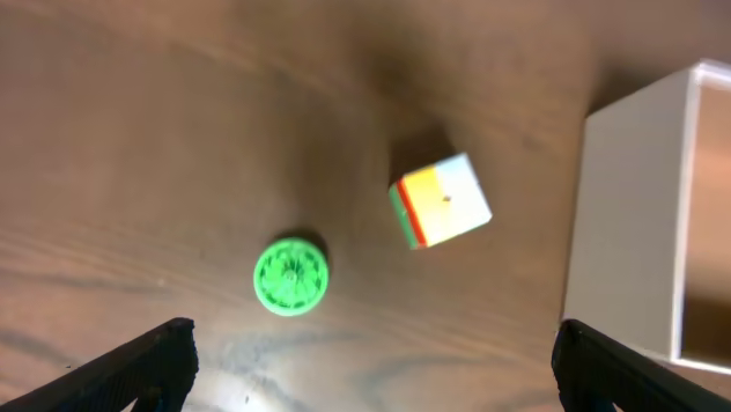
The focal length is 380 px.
**Question:** Depth to point (694, 265), please. [millimeters] Return JSON.
**Answer:** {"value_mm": 328}

**Question:** Depth to point (410, 193), please. [millimeters] Return JSON.
**Answer:** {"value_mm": 251}

**Question:** Depth to point (100, 137), please. [millimeters] Return JSON.
**Answer:** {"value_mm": 279}

**Question:** Depth to point (437, 359), please. [millimeters] Return JSON.
**Answer:** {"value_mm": 291}

**Question:** Depth to point (169, 39), please. [millimeters] Return JSON.
**Answer:** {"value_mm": 294}

